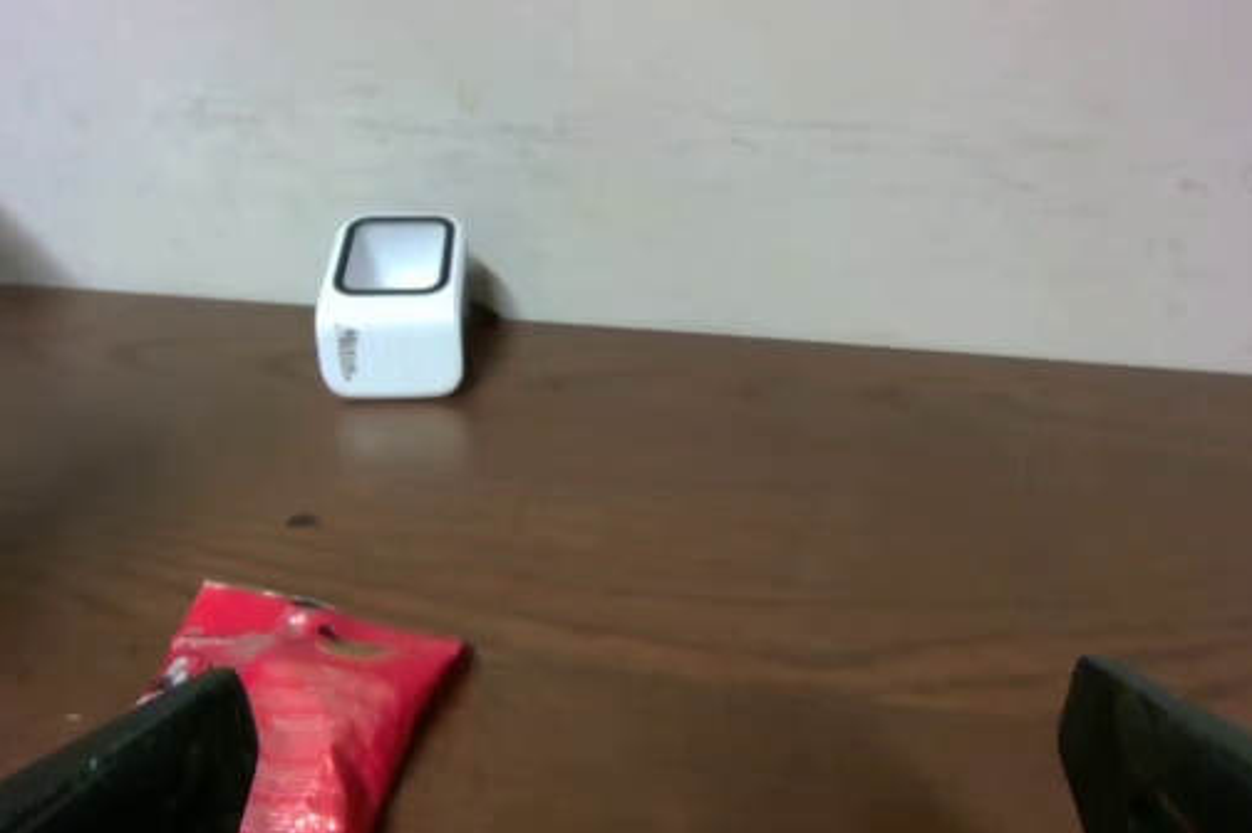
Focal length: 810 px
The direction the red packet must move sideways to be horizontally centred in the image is right.
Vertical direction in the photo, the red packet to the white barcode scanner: up.
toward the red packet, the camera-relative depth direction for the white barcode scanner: closer
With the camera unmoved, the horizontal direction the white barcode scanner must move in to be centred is right.
